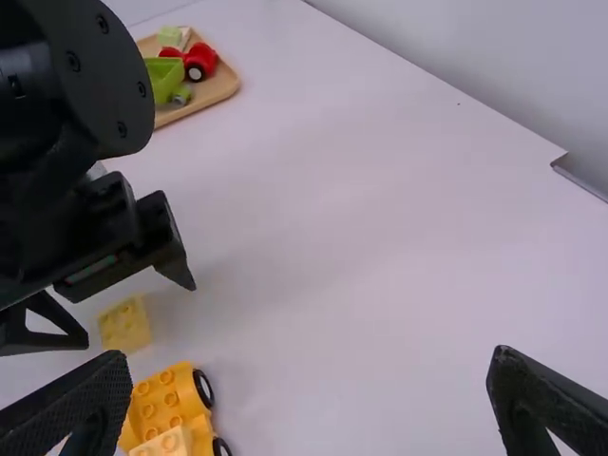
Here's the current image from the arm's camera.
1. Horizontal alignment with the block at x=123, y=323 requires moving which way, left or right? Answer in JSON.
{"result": "left"}
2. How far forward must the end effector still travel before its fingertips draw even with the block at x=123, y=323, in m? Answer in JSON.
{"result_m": 0.16}
